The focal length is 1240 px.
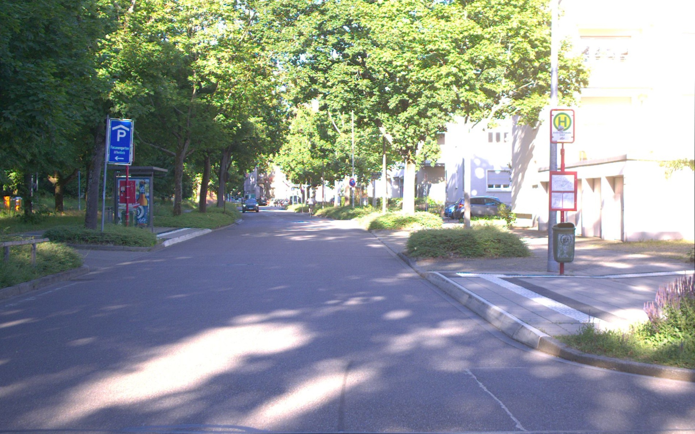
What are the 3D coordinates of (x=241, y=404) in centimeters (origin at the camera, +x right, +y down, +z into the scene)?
(-75, 138, 898)

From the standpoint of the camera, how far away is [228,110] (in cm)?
5832

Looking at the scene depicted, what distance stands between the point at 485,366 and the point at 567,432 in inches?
121

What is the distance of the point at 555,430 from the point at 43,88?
57.7 feet

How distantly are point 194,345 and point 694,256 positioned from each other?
56.4ft

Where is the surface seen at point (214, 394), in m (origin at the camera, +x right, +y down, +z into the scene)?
(-1.00, 1.39, 9.50)

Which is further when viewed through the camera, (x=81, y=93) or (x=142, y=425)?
(x=81, y=93)

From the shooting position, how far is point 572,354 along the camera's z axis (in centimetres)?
1164

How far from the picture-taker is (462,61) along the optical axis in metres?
29.9

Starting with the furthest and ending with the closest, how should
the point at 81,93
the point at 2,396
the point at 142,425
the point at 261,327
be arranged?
1. the point at 81,93
2. the point at 261,327
3. the point at 2,396
4. the point at 142,425

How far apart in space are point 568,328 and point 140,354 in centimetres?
447

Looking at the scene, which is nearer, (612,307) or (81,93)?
(612,307)

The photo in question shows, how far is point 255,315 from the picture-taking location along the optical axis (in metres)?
15.5

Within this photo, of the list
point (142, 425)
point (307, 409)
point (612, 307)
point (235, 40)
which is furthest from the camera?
point (235, 40)

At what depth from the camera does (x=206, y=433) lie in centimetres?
794

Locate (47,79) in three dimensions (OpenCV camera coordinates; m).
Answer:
(-5.71, -2.53, 23.80)

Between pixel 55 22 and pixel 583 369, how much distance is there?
17.5 m

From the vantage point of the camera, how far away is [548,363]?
1138 centimetres

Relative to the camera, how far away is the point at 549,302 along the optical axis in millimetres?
16014

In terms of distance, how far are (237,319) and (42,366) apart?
4323 millimetres

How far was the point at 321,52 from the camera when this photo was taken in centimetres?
5060

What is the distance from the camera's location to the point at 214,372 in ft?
34.5

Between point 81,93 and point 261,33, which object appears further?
point 261,33
